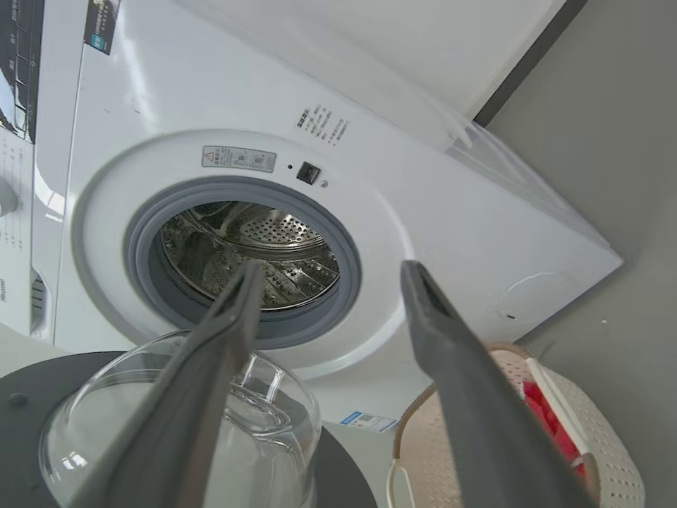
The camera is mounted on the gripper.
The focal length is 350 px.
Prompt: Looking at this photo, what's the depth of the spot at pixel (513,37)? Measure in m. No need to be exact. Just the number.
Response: 0.82

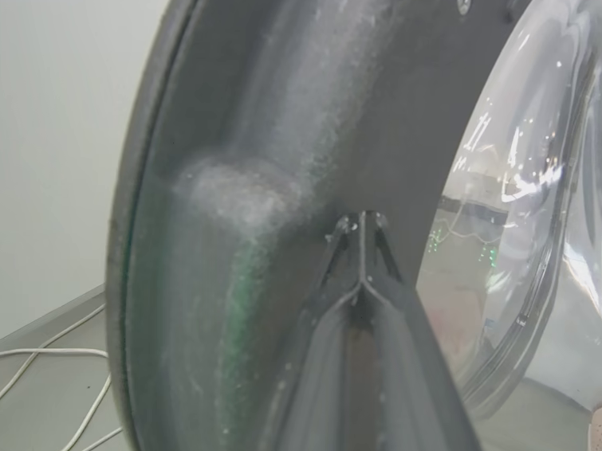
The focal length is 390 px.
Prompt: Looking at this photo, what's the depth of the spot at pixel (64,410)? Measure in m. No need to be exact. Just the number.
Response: 0.75

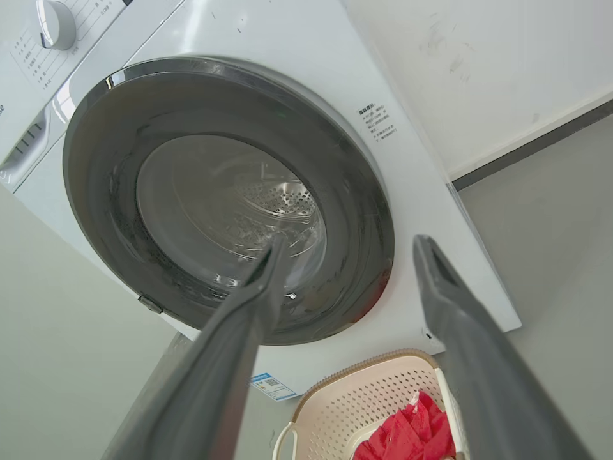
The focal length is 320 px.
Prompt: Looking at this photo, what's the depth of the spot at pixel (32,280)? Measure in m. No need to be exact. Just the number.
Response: 1.18

